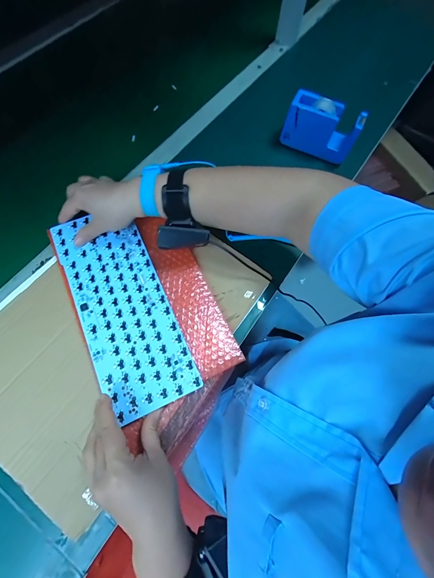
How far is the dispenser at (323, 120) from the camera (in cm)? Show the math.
Edges: (286, 115), (356, 140)
Actual size ~ 13.6 cm
Size in the image = sqrt((356 - 286)**2 + (140 - 115)**2) = 74 px
Focal length ~ 270 px
Depth = focal length * actual size / size in the image = 270 * 13.6 / 74 = 49.6 cm
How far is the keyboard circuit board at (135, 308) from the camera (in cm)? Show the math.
Edges: (81, 217), (160, 407)
Actual size ~ 29.3 cm
Size in the image = sqrt((160 - 81)**2 + (407 - 217)**2) = 206 px
Depth = focal length * actual size / size in the image = 270 * 29.3 / 206 = 38.4 cm
